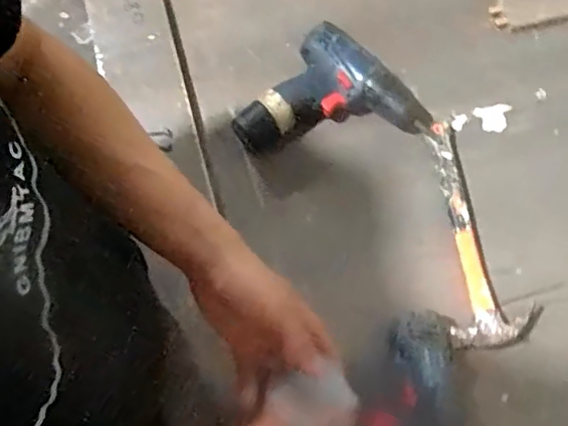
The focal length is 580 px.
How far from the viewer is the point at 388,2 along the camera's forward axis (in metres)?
0.776

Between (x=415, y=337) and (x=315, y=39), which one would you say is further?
(x=315, y=39)

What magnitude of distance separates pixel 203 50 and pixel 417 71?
0.274 meters

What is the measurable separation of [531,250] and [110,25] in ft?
1.870

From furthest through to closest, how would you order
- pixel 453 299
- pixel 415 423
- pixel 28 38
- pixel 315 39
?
pixel 315 39
pixel 453 299
pixel 415 423
pixel 28 38

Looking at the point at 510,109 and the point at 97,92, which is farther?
the point at 510,109

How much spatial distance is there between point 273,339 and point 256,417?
0.184ft

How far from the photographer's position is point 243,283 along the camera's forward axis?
45.3 cm

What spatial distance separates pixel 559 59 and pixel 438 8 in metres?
0.171

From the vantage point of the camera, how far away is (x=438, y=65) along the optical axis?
29.07 inches

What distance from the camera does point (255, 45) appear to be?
29.92 inches

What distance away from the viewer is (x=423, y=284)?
24.74 inches

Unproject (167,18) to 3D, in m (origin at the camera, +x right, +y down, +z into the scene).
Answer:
(-0.145, -0.243, 0.736)

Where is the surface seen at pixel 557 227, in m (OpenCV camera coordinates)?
(0.316, 0.017, 0.658)

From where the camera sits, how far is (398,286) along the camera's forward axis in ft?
2.078

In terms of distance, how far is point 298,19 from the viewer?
769mm

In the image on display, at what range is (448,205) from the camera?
0.650m

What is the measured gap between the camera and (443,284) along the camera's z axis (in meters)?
0.623

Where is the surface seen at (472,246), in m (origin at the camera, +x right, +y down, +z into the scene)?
(0.209, 0.037, 0.634)

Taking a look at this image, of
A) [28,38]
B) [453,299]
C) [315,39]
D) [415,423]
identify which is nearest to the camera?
[28,38]

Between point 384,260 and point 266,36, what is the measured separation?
1.100 feet

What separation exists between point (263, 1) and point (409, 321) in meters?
0.465
